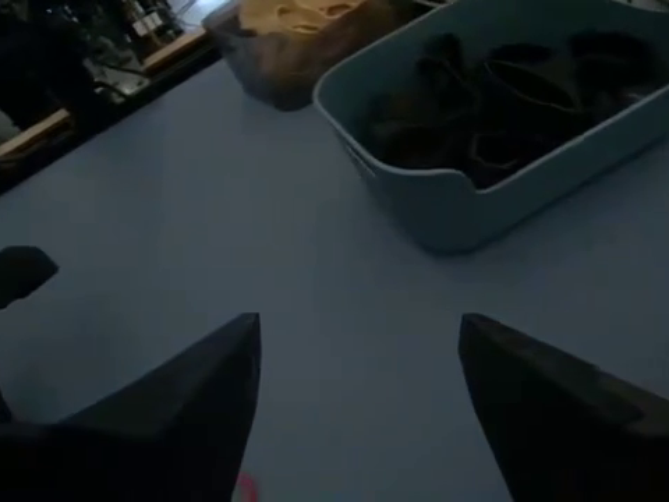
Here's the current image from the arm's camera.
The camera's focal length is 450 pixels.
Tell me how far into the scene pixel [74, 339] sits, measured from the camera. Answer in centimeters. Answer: The depth is 33.7 cm.
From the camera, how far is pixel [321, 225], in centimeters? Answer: Close to 32.9 cm.
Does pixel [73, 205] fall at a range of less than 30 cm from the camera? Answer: no
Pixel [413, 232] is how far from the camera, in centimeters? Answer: It's about 27.1 cm away.
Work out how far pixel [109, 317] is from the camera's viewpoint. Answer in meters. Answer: 0.341 m or so.
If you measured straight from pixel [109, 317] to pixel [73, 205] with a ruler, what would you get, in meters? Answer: That's roughly 0.201 m.
